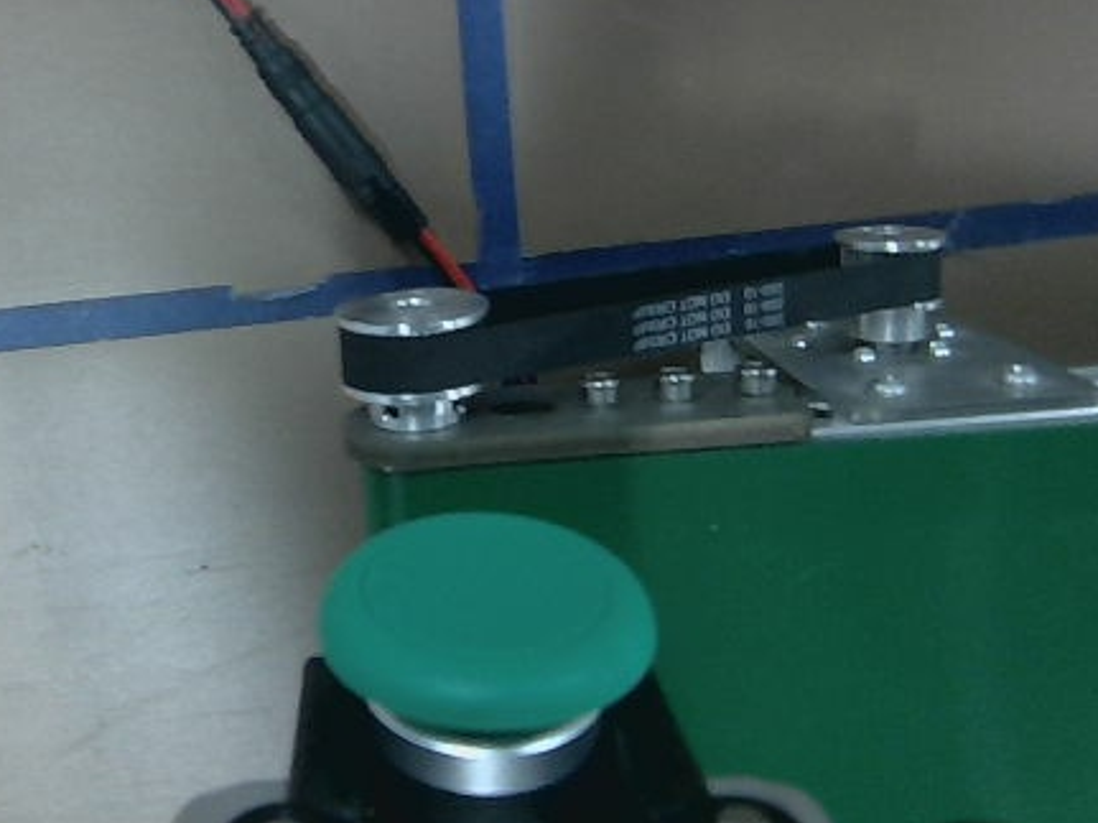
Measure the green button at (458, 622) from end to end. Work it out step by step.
Real size ≈ 4.0 cm
Edge pixels: (322, 622), (653, 622)
Size in the image = 653 - 322 = 331 px
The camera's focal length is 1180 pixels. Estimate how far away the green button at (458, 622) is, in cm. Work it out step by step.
Depth = focal length * real size / size in the image = 1180 * 4.0 / 331 = 14.3 cm
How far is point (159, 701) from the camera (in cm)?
29.7
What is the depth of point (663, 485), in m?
0.210
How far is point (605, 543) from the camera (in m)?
0.213
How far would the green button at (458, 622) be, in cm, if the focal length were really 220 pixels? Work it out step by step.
Depth = focal length * real size / size in the image = 220 * 4.0 / 331 = 2.7 cm
